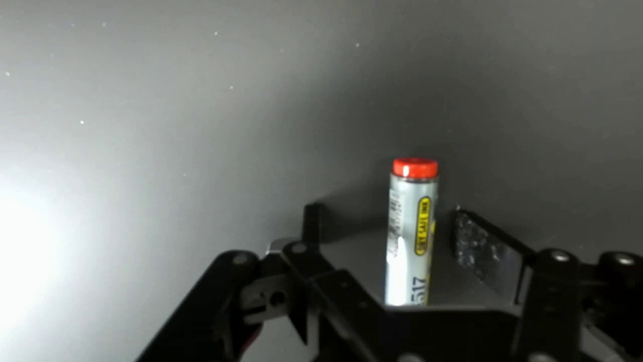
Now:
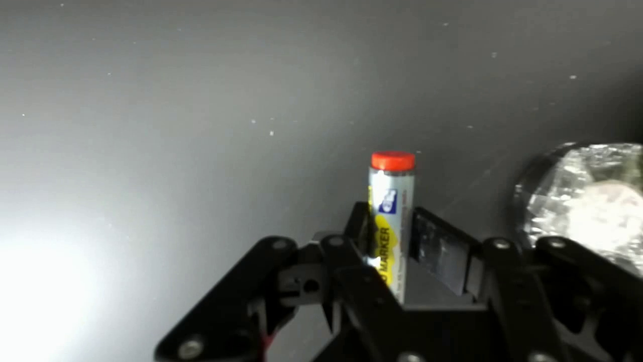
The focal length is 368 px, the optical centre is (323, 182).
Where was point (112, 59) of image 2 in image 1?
[244, 69]
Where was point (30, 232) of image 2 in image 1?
[72, 277]
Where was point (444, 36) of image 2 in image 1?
out of view
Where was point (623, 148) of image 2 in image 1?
out of view
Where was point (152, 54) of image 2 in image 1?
[309, 72]
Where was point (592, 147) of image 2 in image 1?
out of view
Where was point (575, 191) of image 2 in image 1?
out of view
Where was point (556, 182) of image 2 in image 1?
out of view
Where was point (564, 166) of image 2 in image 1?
out of view
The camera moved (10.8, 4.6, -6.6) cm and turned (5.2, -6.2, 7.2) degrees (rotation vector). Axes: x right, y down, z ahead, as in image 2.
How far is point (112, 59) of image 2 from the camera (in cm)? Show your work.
Same point in image 1: (244, 69)
Lens distortion: small
With the camera's turn undone = (244, 69) rotated by (-5.2, 6.2, -7.2) degrees = (275, 114)
Disparity in x = 275 - 112 = 163 px
Pixels from centre = 275 - 323 = -48 px
Depth = (focal length · move right - pixels from centre · move ahead) / disparity = (368 · 10.8 - (-48) · (-6.6)) / 163 = (3974.4 - 316.8) / 163 = 3657.6 / 163 = 22.4 cm
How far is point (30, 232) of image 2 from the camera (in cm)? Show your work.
Same point in image 1: (72, 277)
Lens distortion: small
With the camera's turn undone = (72, 277) rotated by (-5.2, 6.2, -7.2) degrees = (135, 334)
Disparity in x = 135 - 30 = 105 px
Pixels from centre = 135 - 323 = -188 px
Depth = (focal length · move right - pixels from centre · move ahead) / disparity = (368 · 10.8 - (-188) · (-6.6)) / 105 = (3974.4 - 1240.8) / 105 = 2733.6 / 105 = 26.0 cm
